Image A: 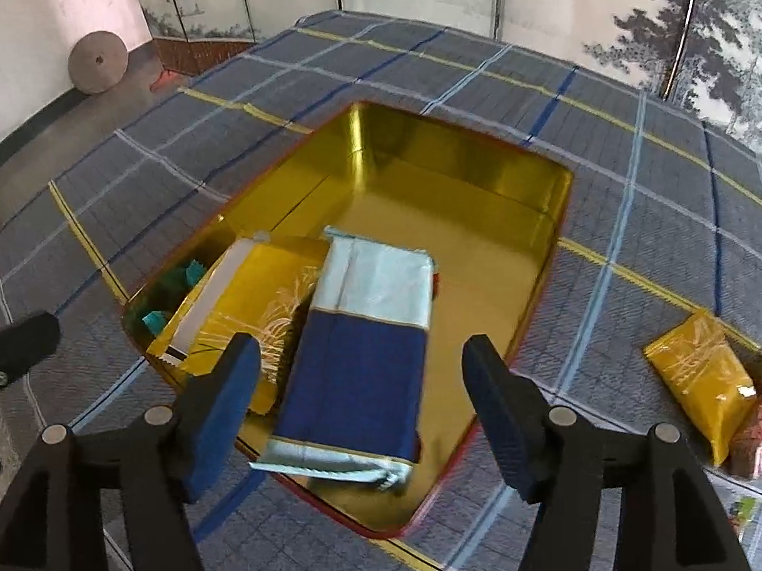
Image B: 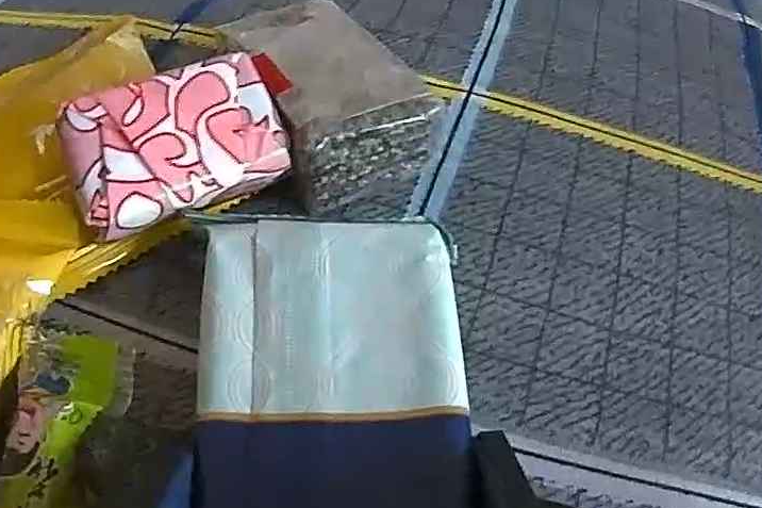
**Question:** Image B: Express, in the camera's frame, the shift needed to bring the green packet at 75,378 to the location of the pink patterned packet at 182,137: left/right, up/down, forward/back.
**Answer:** Right 0.7 inches, up 1.9 inches, forward 0.7 inches

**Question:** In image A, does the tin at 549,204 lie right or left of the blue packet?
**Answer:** Right

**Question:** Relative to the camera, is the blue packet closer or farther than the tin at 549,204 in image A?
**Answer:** Closer

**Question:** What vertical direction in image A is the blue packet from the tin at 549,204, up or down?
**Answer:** Down

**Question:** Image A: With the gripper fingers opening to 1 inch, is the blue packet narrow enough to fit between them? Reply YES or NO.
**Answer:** NO

